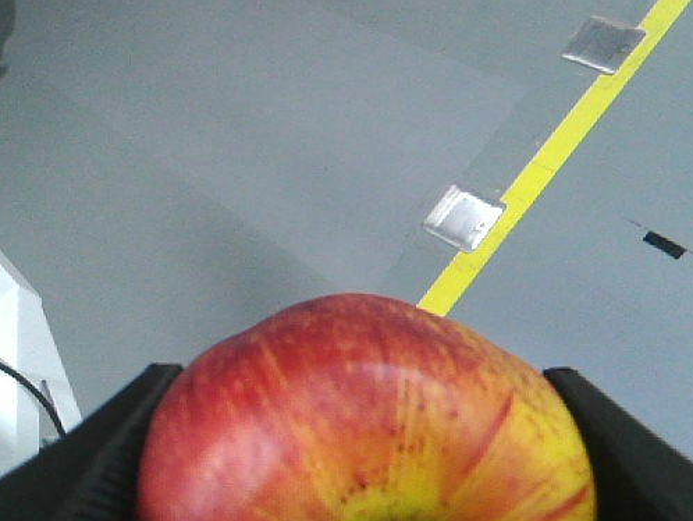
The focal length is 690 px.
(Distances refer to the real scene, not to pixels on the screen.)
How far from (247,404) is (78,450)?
22 millimetres

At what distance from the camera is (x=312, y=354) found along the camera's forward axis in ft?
0.324

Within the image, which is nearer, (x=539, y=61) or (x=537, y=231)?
(x=537, y=231)

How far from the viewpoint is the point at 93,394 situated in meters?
1.404

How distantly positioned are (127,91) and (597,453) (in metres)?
1.902

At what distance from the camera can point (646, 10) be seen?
53.15 inches

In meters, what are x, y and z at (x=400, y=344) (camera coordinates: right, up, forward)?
(0.008, -0.012, 0.100)

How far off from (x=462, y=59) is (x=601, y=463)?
1459mm

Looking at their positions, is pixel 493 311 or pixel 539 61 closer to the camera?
pixel 493 311

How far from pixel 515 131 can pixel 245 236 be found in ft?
1.937

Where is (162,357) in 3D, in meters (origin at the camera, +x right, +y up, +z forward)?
(-0.366, -0.192, 1.389)

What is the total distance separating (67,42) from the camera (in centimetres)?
204.6

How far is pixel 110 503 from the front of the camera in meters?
0.087

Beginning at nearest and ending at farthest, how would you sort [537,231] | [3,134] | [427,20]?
[537,231] → [427,20] → [3,134]

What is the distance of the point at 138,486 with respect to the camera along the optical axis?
0.315 feet

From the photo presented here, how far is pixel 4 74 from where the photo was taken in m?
2.087

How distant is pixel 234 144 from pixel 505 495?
1.558 metres

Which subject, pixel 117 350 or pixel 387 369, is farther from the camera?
pixel 117 350

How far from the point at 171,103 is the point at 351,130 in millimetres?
532

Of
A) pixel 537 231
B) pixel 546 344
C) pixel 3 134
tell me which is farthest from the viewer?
pixel 3 134

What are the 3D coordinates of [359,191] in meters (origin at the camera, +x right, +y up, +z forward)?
(0.027, 0.141, 1.397)

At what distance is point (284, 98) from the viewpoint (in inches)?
63.22

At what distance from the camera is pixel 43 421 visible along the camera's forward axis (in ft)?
1.728
